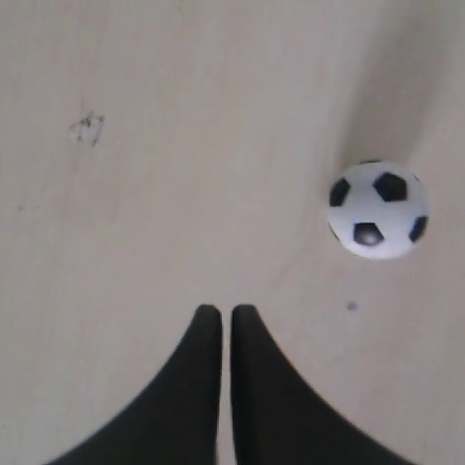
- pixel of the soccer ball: x=379, y=208
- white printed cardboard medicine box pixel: can't see any white printed cardboard medicine box
